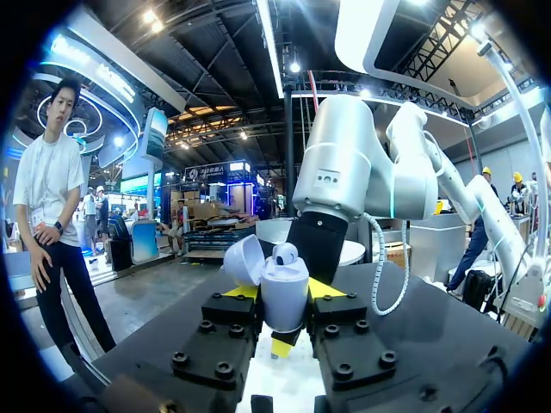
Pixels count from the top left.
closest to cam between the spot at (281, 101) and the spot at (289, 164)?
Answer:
The spot at (289, 164)
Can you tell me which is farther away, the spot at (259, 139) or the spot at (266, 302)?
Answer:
The spot at (259, 139)
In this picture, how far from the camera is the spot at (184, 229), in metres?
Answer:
3.06 metres
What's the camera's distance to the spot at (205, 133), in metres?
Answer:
5.32 metres
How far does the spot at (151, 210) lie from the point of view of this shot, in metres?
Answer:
2.68 metres
